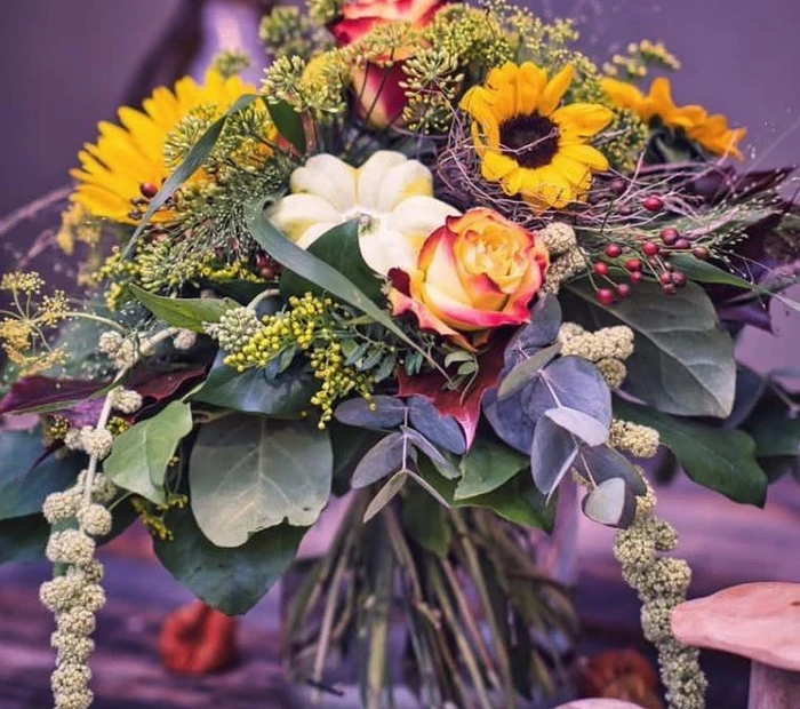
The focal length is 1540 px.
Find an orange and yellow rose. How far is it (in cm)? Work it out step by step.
Pixel: (472, 277)
Opposite edges: (396, 315), (541, 243)
Size in the image = sqrt((541 - 396)**2 + (315 - 243)**2) = 162 px
Real size ~ 8.0 cm
Distance from the camera = focal length * real size / size in the image = 1540 * 8.0 / 162 = 76.0 cm
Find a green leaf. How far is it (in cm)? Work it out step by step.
Pixel: (316, 270)
Opposite edges: (245, 215), (428, 355)
Size in the image = sqrt((428 - 245)**2 + (355 - 215)**2) = 230 px
Real size ~ 11.1 cm
Distance from the camera = focal length * real size / size in the image = 1540 * 11.1 / 230 = 74.3 cm
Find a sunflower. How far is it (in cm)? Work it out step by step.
Pixel: (143, 146)
Opposite edges: (81, 206), (218, 73)
Size in the image = sqrt((218 - 81)**2 + (206 - 73)**2) = 191 px
Real size ~ 11.1 cm
Distance from the camera = focal length * real size / size in the image = 1540 * 11.1 / 191 = 89.5 cm
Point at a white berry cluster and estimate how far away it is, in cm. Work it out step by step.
Pixel: (76, 581)
Opposite edges: (69, 707), (94, 457)
Size in the image = sqrt((94 - 69)**2 + (707 - 457)**2) = 251 px
Real size ~ 12.0 cm
Distance from the camera = focal length * real size / size in the image = 1540 * 12.0 / 251 = 73.6 cm
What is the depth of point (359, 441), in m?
0.84
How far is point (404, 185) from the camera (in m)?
0.84
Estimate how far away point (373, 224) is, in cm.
81.8
